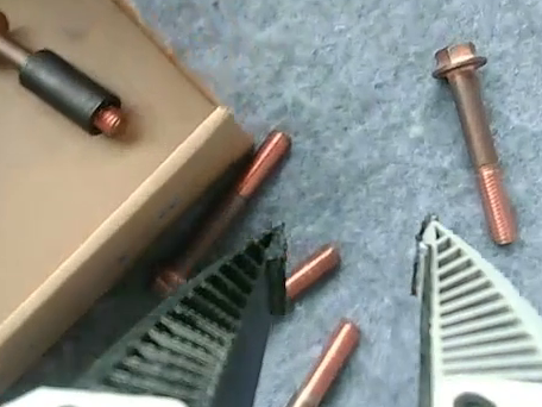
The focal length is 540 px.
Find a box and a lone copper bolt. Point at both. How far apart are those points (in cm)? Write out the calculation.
Box: pixel (12, 235), depth ≈ 20.8 cm
Lone copper bolt: pixel (478, 141), depth ≈ 19.9 cm
Gap across the image ≈ 18.1 cm
Depth gap = 20.8 - 19.9 = 0.9 cm
Distance = sqrt(gap across the image^2 + depth gap^2) = sqrt(18.1^2 + 0.9^2) = 18.1 cm
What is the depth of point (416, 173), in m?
0.206
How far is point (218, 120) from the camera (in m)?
0.159
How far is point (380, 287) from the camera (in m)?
0.201
